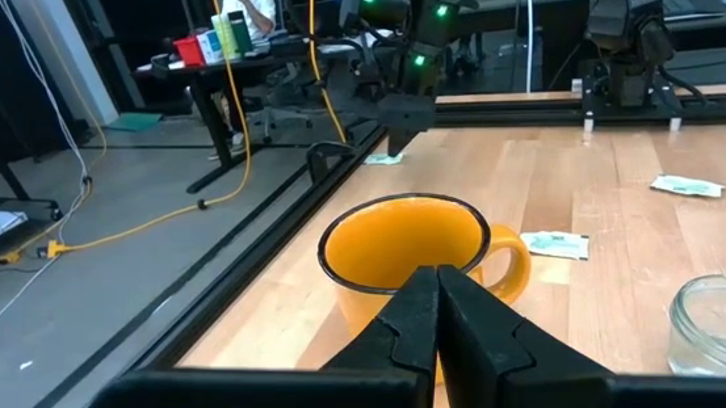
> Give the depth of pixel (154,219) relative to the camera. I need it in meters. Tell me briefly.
Looks like 2.69 m.
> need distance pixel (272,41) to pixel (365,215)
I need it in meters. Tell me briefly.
Looks like 2.28 m.
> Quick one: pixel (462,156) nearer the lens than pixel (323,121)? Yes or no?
yes
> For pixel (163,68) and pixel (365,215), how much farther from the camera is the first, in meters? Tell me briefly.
Just about 2.15 m.
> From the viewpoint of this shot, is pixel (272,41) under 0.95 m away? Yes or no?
no
